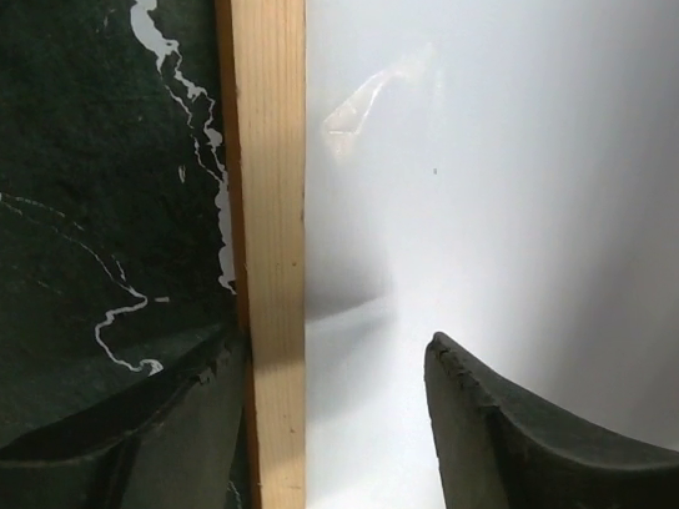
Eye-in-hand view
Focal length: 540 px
[request] Point (265,63) closer than 60 mm to the lens? Yes or no?
[reply] no
[request] What depth would a depth sensor at the camera report for point (653,86), in mm?
[reply] Point (653,86) is at a depth of 169 mm.
[request] How far is point (532,216) from where the picture was taken, in mm?
[reply] The distance between the lens and point (532,216) is 175 mm.
[request] Find the distance between point (491,89) and the camera. In mm, please.
[reply] Point (491,89) appears at a camera distance of 148 mm.
[request] Depth of point (187,152) from the viewer, in mm?
[reply] The distance between the lens and point (187,152) is 133 mm.
